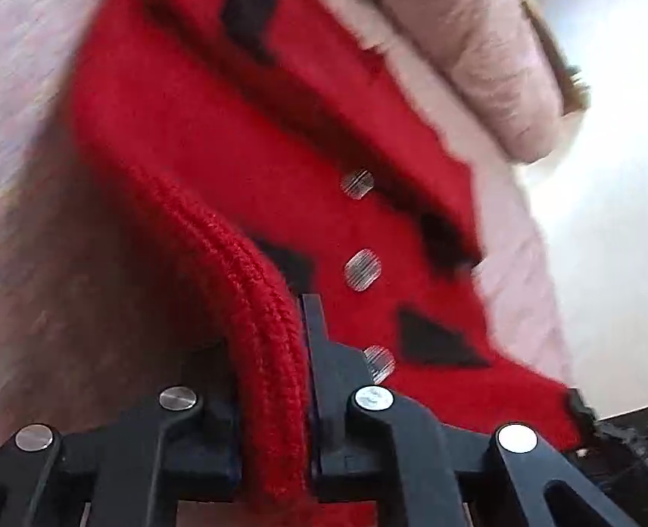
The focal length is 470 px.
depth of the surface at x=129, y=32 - 203 millimeters.
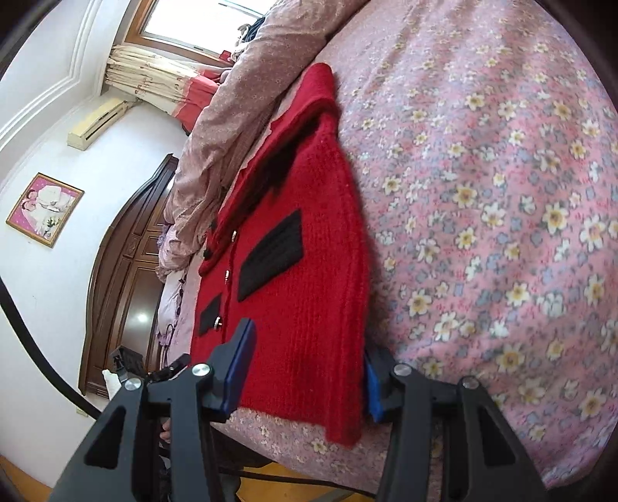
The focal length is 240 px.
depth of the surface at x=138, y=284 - 1273 millimeters.
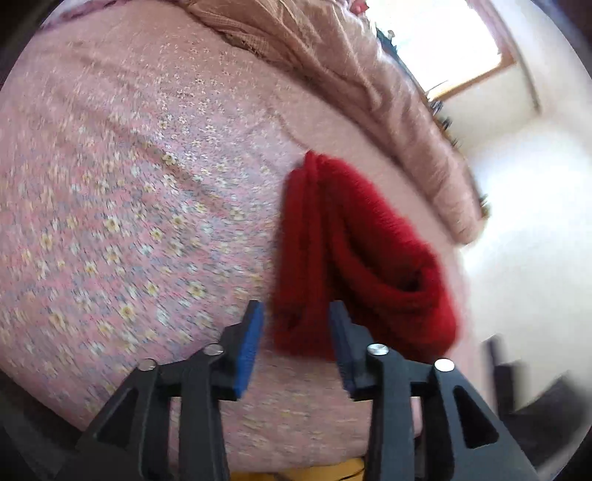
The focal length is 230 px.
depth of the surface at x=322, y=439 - 162 millimeters.
